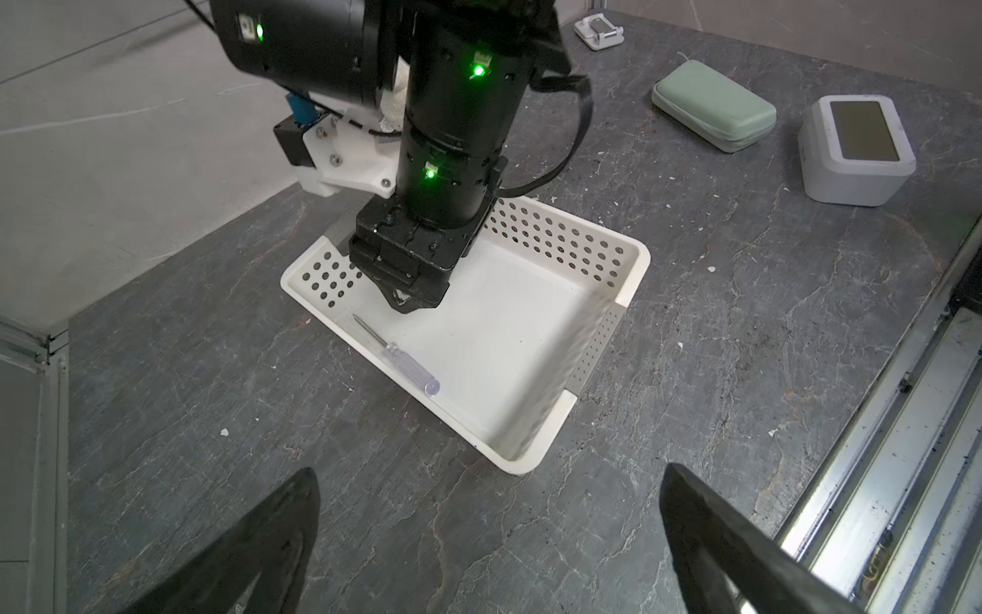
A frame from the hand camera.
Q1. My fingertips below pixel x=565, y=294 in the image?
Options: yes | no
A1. yes

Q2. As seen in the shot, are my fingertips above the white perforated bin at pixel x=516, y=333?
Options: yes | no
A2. no

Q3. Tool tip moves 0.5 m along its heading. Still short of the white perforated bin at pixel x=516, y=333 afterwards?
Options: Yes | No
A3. No

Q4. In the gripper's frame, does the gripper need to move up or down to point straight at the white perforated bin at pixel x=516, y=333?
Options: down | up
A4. down

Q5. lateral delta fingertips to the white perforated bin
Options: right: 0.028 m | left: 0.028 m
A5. right: 0.028 m

